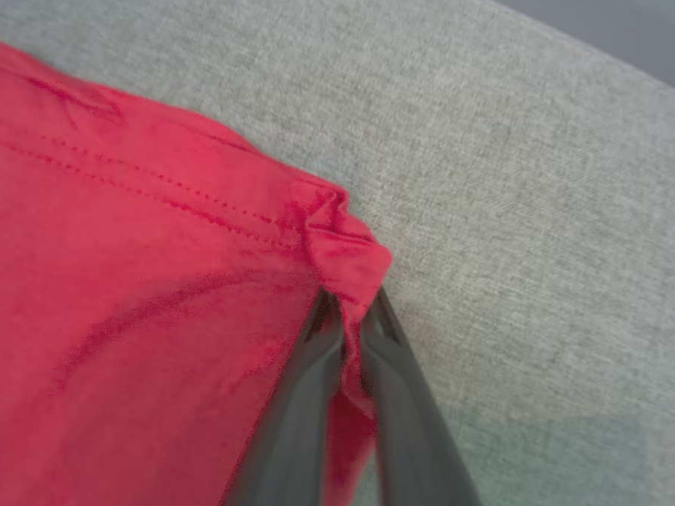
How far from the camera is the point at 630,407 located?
96 millimetres

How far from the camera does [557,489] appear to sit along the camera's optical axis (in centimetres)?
9.3

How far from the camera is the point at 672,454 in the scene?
0.307ft

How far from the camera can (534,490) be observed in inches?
3.66

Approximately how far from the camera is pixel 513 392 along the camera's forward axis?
0.095 metres

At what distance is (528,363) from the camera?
0.312 feet

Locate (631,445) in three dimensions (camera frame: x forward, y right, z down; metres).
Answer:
(0.095, 0.078, 0.052)

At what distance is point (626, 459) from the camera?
3.74 inches

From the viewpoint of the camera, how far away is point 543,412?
0.095 m

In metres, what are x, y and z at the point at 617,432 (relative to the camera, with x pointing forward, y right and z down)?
(0.095, 0.074, 0.048)

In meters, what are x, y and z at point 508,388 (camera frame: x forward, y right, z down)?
(0.095, 0.045, 0.035)

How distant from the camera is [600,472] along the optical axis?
94mm

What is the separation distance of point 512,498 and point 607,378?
0.040 m
